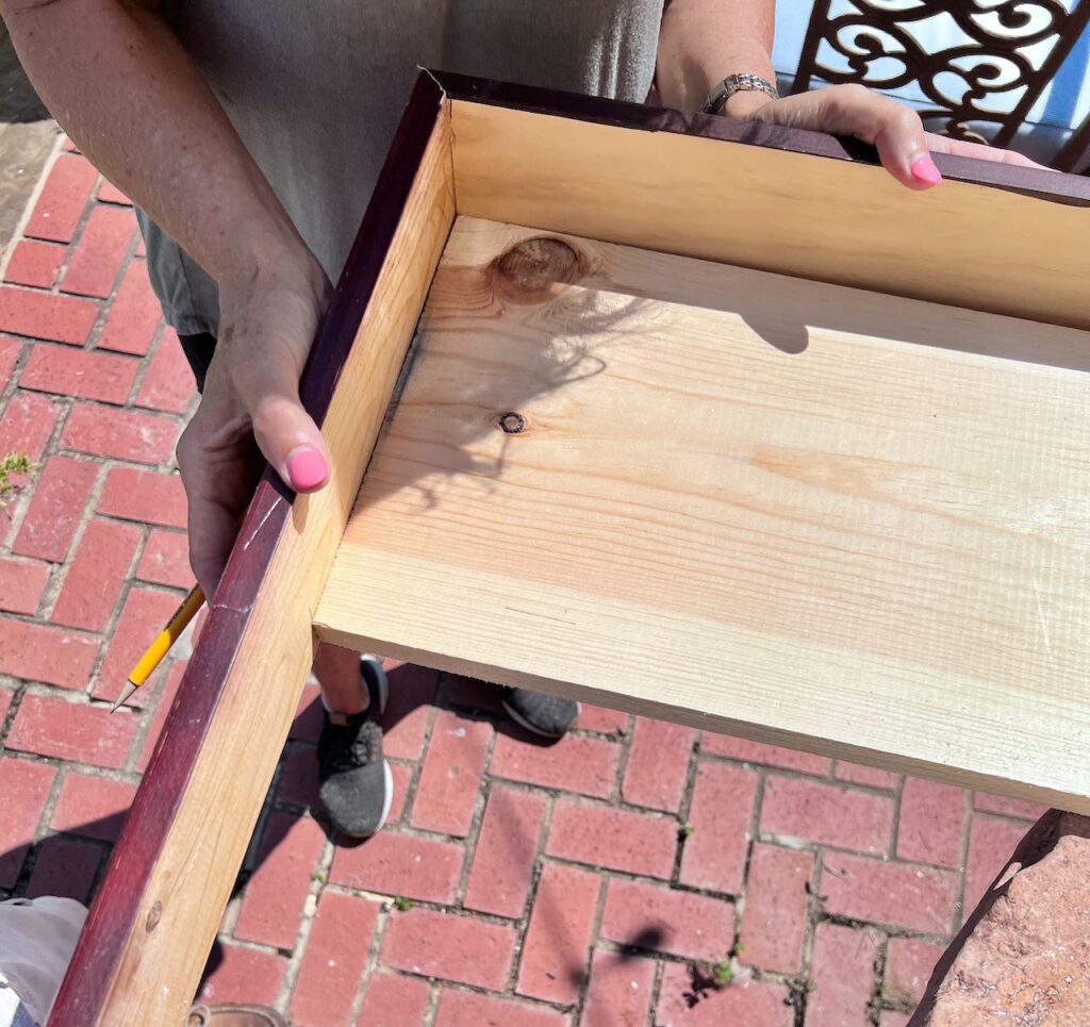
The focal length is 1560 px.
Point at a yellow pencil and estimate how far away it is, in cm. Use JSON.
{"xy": [162, 644], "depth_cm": 69.8}
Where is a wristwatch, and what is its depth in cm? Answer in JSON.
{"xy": [736, 87], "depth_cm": 83.1}
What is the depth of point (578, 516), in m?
0.68
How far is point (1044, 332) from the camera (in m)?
0.73
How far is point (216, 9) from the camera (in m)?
0.76
